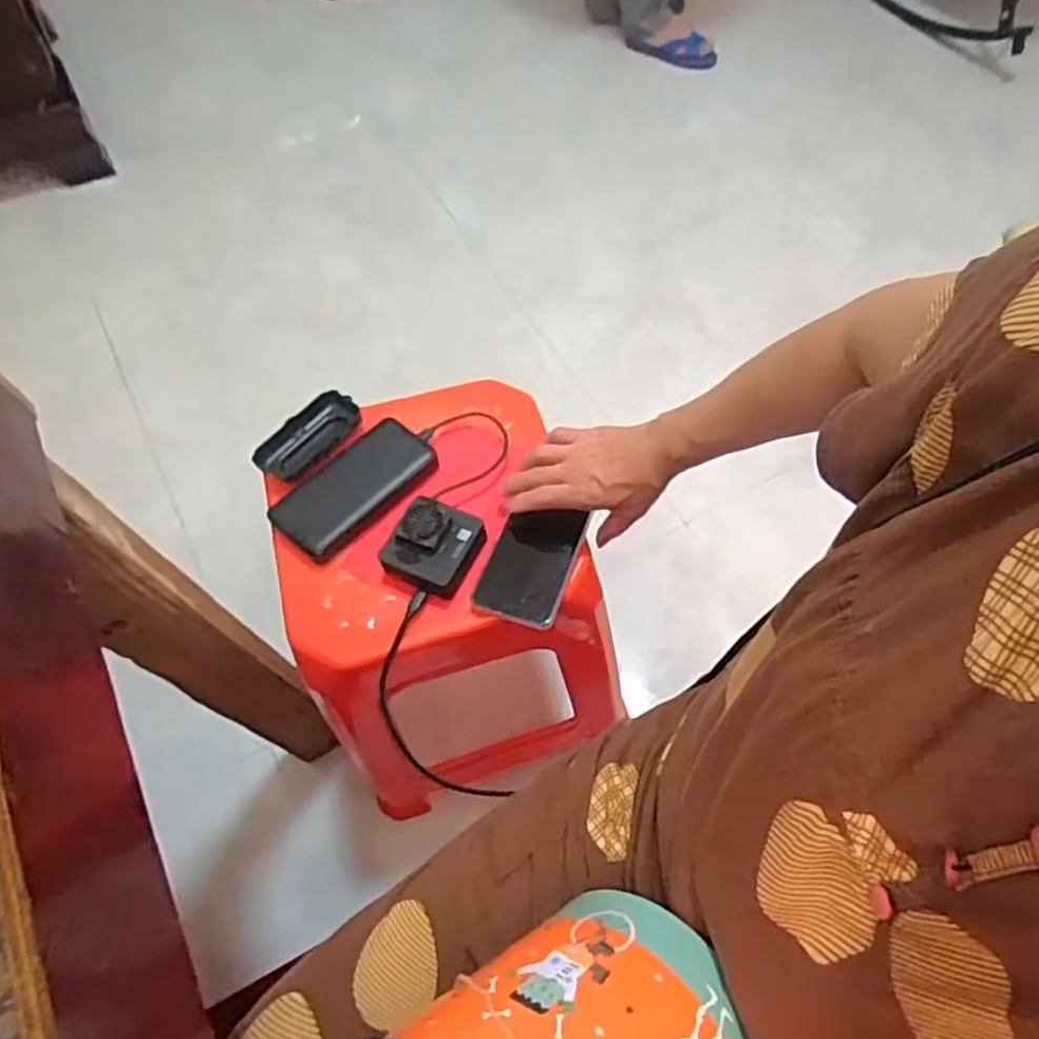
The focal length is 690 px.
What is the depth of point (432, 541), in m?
0.618
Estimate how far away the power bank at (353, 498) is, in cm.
66.7
